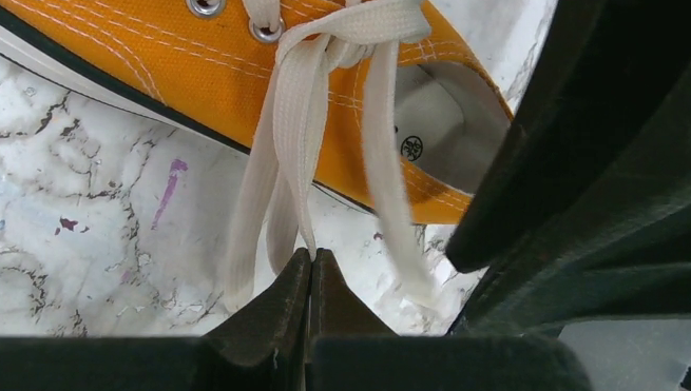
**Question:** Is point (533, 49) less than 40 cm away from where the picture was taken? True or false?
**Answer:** true

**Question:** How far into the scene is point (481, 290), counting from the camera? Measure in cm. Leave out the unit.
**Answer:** 11.8

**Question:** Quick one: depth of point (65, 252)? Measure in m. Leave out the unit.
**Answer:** 0.147

